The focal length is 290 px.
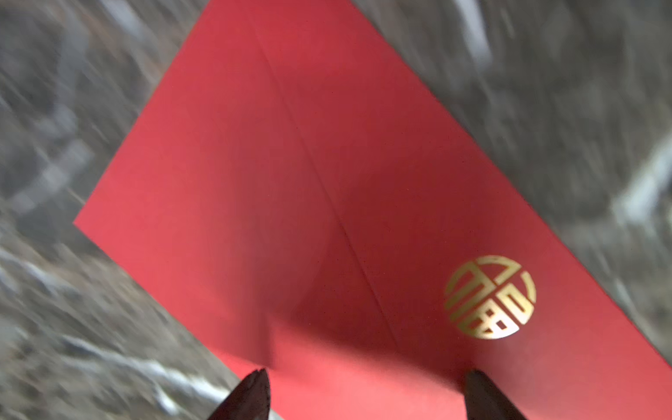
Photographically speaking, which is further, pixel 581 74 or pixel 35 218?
pixel 35 218

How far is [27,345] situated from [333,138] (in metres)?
0.15

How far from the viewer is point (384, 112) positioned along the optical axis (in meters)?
0.08

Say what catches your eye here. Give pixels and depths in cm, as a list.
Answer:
- red envelope [355,190]: 8.4 cm

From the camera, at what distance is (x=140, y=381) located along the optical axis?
0.401 feet

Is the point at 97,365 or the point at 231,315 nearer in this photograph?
the point at 231,315

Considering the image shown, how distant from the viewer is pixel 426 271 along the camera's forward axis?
0.278 ft

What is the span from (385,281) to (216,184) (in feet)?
0.19

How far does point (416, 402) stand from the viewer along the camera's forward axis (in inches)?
3.76

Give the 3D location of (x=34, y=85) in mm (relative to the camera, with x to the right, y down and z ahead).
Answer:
(-93, -36, 100)

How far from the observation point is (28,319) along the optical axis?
0.417 ft

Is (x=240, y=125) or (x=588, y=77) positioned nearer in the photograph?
(x=588, y=77)

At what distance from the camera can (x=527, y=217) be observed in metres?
0.07

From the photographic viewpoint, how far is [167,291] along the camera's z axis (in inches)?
4.23

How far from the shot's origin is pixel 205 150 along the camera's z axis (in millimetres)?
92

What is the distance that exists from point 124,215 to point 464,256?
4.32 inches

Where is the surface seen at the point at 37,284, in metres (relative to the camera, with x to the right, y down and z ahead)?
(-0.114, 0.027, 0.121)

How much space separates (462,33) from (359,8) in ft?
0.09
